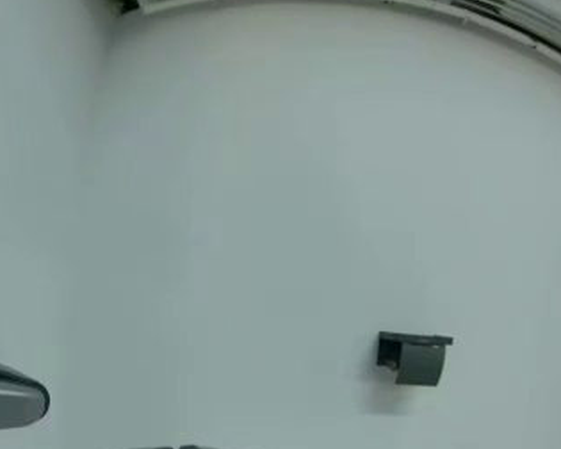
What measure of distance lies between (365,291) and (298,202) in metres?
0.318

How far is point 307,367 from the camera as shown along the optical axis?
694 mm

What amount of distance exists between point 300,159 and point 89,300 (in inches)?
32.47

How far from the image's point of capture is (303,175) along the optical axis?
888 mm

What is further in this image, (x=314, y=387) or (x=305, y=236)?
(x=305, y=236)

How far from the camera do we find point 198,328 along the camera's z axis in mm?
706

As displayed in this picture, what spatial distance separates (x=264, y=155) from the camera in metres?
0.907

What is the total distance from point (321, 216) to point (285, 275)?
0.204 metres

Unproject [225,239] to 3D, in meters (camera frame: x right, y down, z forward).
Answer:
(-0.160, 0.041, 0.804)

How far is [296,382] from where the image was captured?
2.223 feet

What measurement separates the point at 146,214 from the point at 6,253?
0.453 m

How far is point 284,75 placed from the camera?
1.035 m

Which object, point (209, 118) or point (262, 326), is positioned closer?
point (262, 326)

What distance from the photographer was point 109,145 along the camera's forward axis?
0.919m

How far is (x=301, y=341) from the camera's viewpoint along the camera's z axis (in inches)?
28.30

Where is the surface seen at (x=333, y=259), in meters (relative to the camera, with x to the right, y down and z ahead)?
(0.152, 0.094, 0.804)

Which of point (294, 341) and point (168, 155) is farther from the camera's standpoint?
point (168, 155)

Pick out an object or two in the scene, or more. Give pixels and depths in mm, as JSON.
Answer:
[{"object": "small black holder", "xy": [414, 355], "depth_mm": 634}]
